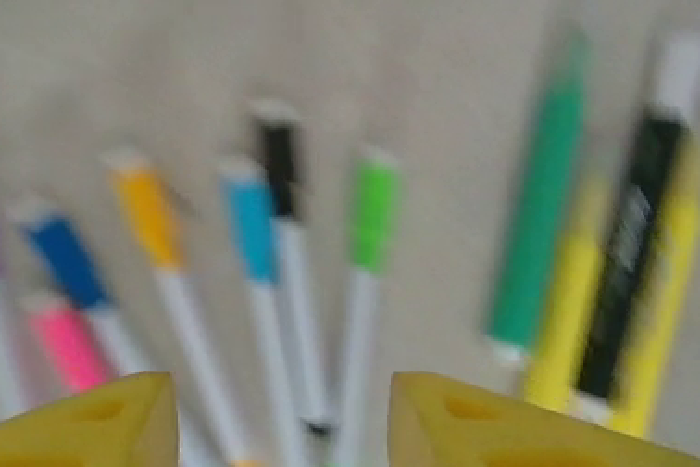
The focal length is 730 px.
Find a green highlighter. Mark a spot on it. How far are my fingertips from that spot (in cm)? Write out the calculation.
Where the fingertips would meet: pixel (282, 411), depth: about 9.3 cm
Green highlighter: pixel (512, 327), depth: about 25.0 cm
Ahead = object depth - fingertip depth = 25.0 - 9.3 = 15.7 cm
Right of the fingertips: about 8.1 cm
Down from the fingertips: about 3.1 cm
Straight-line distance = sqrt(ahead^2 + right^2 + down^2) = sqrt(15.7^2 + 8.1^2 + 3.1^2) = 17.9 cm
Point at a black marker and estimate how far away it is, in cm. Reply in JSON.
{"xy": [684, 60], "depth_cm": 28.1}
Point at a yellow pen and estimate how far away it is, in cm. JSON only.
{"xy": [141, 193], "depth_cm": 23.7}
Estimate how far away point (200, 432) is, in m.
0.237
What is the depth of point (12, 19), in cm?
24.6
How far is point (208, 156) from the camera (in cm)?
25.1
